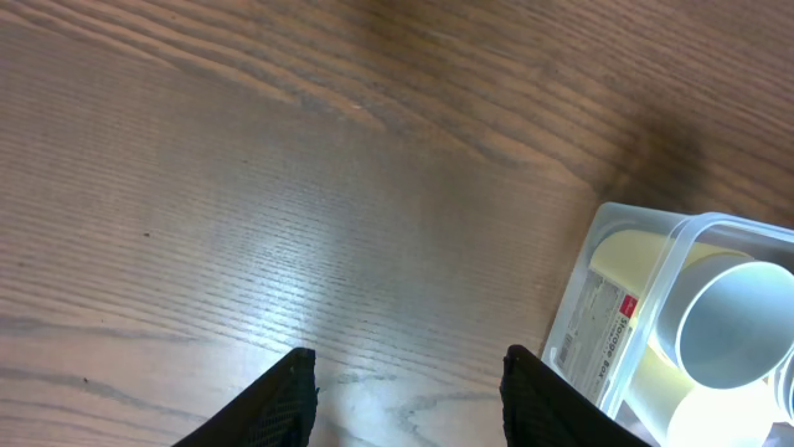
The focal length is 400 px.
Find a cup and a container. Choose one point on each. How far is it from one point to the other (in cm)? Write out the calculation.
Cup: pixel (723, 330), depth ≈ 23.1 cm
Container: pixel (627, 271), depth ≈ 24.4 cm
Difference across the image ≈ 6.0 cm
Depth difference = 24.4 - 23.1 = 1.3 cm
Total distance = √(difference across the image² + depth difference²) = √(6.0² + 1.3²) = 6.1 cm
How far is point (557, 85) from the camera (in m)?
0.282
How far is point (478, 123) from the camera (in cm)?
28.2
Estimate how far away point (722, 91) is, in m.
0.298
